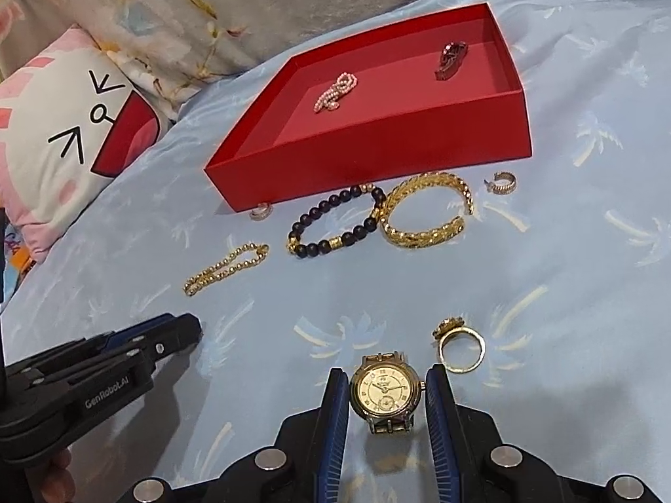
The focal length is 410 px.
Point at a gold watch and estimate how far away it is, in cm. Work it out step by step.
Position in the image: (387, 393)
Opposite edges: (383, 354), (389, 433)
Size in the image = sqrt((389 - 383)^2 + (433 - 354)^2) = 79 px
Actual size: about 2.5 cm
Depth = focal length * actual size / size in the image = 410 * 2.5 / 79 = 13.0 cm
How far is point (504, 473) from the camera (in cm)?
7.1
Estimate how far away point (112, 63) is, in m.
0.56
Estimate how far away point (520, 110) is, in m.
0.22
